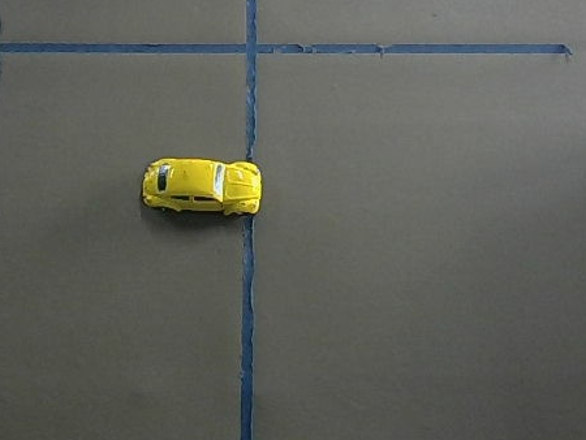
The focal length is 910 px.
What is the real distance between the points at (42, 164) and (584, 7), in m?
0.557
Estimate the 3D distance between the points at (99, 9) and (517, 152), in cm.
43.1
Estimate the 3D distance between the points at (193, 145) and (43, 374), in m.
0.245
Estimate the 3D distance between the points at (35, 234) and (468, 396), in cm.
40.9
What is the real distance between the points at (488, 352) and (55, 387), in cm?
37.7
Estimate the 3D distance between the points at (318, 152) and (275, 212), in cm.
7.3
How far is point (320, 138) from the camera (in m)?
0.863
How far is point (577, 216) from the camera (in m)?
0.841
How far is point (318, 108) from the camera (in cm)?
87.6
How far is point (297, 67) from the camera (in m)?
0.892
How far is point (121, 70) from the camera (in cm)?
89.1
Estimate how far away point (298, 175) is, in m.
0.853
